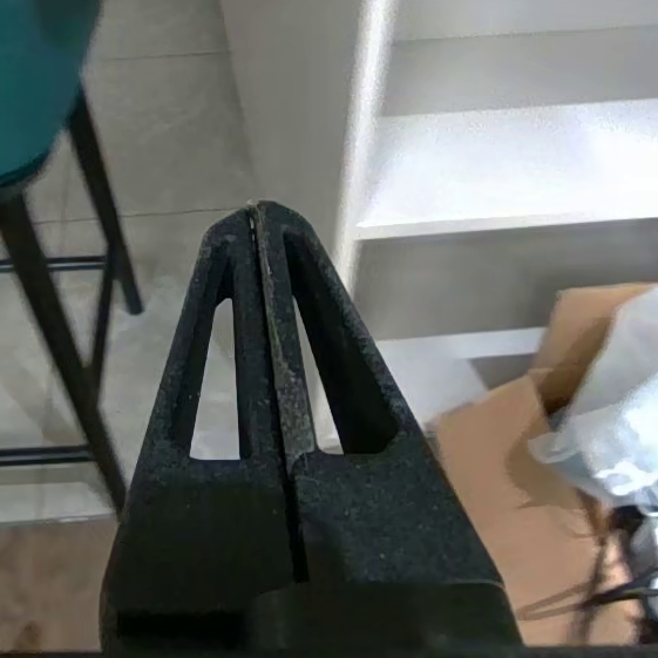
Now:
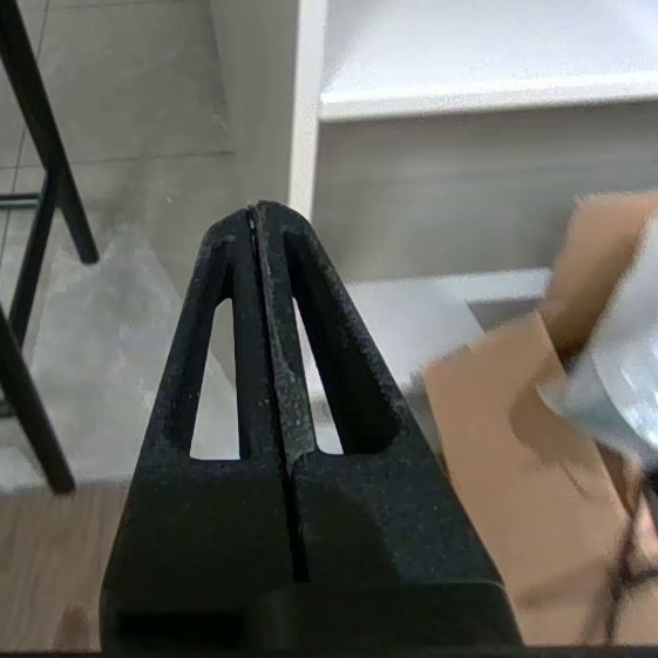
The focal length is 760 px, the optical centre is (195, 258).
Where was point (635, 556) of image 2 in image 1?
[603, 581]
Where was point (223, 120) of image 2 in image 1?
[247, 175]
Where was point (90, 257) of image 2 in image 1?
[137, 308]
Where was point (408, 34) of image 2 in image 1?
[427, 163]
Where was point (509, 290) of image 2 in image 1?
[509, 347]
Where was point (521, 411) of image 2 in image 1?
[515, 459]
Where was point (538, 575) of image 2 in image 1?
[529, 597]
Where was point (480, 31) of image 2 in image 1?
[484, 160]
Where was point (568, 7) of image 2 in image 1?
[554, 137]
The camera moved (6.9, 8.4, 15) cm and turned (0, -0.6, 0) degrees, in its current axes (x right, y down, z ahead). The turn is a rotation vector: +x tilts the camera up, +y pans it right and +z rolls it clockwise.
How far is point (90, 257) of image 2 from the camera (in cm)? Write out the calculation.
Same point in image 1: (137, 308)
Lens distortion: small
Without the rotation = (137, 308) rotated by (0, 0.6, 0) degrees = (145, 308)
Disparity in x = 145 - 90 = 55 px
Pixels from centre = 145 - 195 = -50 px
Depth = (focal length × move right - pixels from centre × move ahead) / disparity = (760 × 6.9 - (-50) × 15) / 55 = (5244 - (-750)) / 55 = 5994 / 55 = 109.0 cm
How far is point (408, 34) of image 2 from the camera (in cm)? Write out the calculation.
Same point in image 1: (427, 163)
Lens distortion: small
Without the rotation = (427, 163) rotated by (0, 0.6, 0) degrees = (436, 163)
Disparity in y = 163 - 34 = 129 px
Pixels from centre = 163 - 258 = -95 px
Depth = (focal length × move down - pixels from centre × move ahead) / disparity = (760 × 8.4 - (-95) × 15) / 129 = (6384 - (-1425)) / 129 = 7809 / 129 = 60.5 cm
